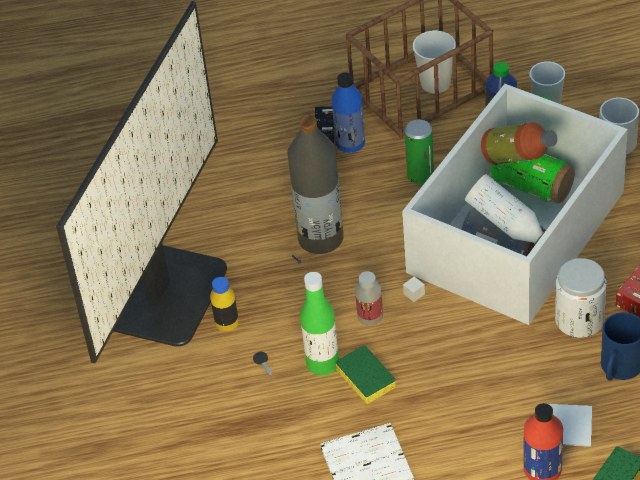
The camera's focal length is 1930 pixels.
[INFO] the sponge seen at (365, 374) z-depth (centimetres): 344
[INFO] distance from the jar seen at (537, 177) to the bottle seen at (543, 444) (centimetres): 66
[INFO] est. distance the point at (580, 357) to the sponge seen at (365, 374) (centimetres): 39
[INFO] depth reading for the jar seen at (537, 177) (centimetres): 367
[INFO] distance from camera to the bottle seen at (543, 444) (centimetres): 320
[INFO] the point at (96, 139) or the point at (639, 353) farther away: point at (96, 139)
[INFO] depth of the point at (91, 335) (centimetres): 331
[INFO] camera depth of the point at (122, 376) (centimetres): 351
